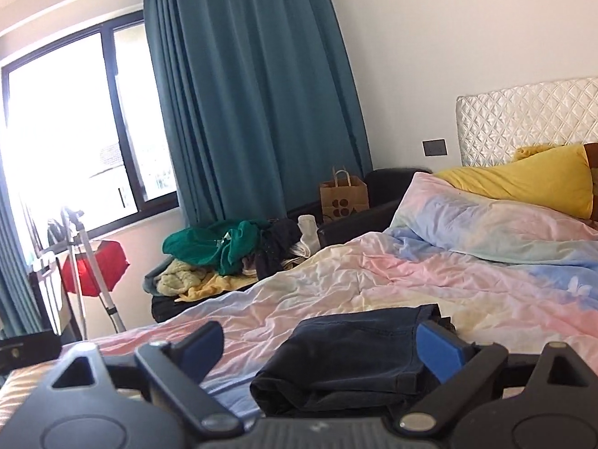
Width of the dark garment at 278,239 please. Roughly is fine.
18 centimetres
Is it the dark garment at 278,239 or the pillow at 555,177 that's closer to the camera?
the pillow
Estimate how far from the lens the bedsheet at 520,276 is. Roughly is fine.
69 centimetres
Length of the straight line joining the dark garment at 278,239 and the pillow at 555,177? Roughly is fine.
126 centimetres
